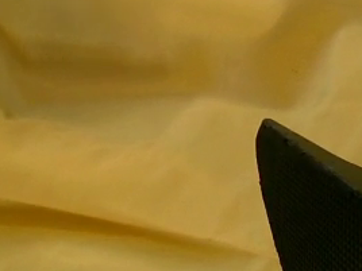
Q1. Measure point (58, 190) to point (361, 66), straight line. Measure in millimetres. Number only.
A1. 169

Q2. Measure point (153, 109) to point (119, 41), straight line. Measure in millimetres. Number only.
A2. 32

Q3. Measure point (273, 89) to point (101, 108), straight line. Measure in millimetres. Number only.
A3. 82

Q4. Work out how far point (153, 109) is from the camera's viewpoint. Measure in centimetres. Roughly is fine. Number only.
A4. 21

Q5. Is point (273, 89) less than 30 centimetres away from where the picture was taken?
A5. yes

